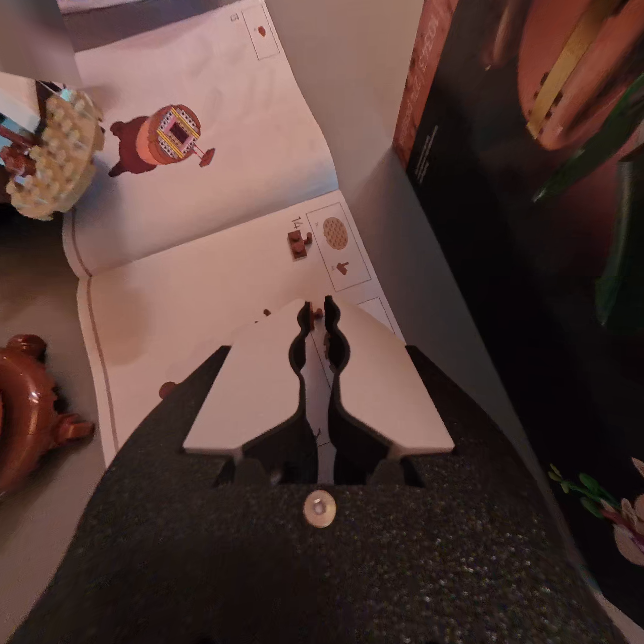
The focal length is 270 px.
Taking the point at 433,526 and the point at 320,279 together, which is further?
the point at 320,279

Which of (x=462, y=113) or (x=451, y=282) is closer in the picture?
(x=462, y=113)

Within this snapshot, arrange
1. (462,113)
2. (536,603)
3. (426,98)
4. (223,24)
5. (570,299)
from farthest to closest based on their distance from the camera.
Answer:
(223,24), (426,98), (462,113), (570,299), (536,603)

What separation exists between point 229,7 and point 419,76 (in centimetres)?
20.3

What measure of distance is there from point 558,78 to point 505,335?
0.094 metres

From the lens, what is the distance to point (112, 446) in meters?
0.148

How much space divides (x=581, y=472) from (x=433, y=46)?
188 millimetres

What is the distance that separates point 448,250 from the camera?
0.154 meters

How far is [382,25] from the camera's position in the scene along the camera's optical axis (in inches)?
8.10

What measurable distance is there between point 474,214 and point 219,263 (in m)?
0.142

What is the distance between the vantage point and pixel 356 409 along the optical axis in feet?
0.237

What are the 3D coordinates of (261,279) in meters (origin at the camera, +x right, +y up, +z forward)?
(-0.037, 0.026, 0.165)

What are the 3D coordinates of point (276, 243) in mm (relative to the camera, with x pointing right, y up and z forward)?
(-28, 50, 170)

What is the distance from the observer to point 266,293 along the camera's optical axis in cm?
16.3

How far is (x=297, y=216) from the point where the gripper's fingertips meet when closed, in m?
0.066

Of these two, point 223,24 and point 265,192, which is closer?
point 265,192

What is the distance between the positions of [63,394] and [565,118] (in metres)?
0.252

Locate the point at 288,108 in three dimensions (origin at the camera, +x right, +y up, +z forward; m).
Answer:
(-0.024, 0.149, 0.189)

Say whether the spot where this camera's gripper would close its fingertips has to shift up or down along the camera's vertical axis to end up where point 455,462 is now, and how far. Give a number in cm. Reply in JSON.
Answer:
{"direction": "down", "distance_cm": 4.2}

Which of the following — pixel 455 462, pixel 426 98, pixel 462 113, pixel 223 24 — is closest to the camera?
pixel 455 462

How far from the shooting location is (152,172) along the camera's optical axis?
0.603 feet

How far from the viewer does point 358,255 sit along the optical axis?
0.165m

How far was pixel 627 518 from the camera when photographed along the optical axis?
0.307 ft

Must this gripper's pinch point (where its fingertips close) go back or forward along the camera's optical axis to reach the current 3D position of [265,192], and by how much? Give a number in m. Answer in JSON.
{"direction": "forward", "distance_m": 0.028}

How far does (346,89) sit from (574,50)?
6.57 inches

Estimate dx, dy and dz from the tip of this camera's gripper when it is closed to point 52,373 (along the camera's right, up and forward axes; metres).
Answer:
(-0.158, -0.041, 0.016)

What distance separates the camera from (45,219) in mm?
94
